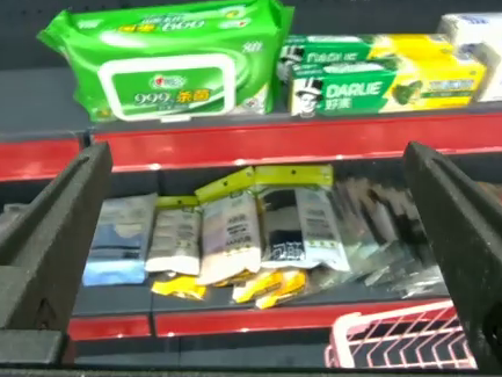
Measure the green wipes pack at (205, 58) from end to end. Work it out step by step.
Actual size ≈ 17.8 cm
Edge pixels: (73, 70), (277, 52)
Size in pixels = √((277 − 73)² + (70 − 52)²) = 205 px
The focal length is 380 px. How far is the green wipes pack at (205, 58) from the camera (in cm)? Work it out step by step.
Distance from the camera = focal length × actual size / size in pixels = 380 × 17.8 / 205 = 33.0 cm
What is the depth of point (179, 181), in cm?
84.5
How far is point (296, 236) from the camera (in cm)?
71.6
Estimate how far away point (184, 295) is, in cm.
72.4
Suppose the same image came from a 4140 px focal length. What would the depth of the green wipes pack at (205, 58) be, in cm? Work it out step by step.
Distance from the camera = focal length × actual size / size in pixels = 4140 × 17.8 / 205 = 359.5 cm
